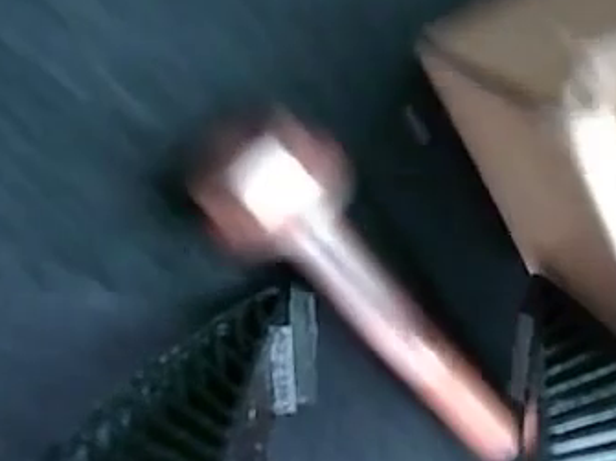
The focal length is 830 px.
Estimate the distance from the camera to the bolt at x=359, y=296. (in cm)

Around 13.7cm.

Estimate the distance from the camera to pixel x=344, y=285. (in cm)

Around 13.6cm.

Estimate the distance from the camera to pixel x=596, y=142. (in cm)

Around 9.3cm.

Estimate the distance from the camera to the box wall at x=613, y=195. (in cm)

Around 9.6cm.

